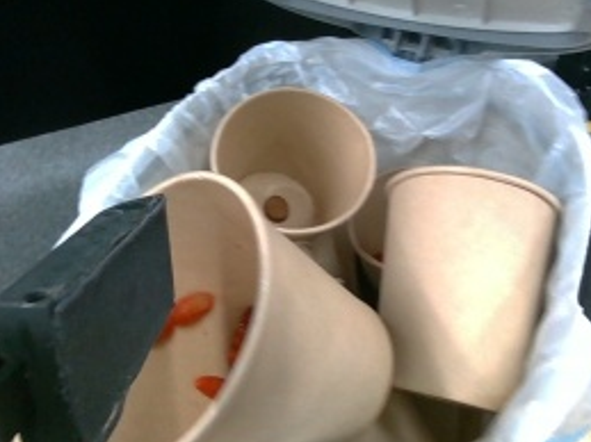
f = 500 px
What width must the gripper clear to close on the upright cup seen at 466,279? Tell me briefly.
0.058 m
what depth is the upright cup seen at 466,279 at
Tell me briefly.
The camera is 0.175 m from the upright cup seen at 466,279.
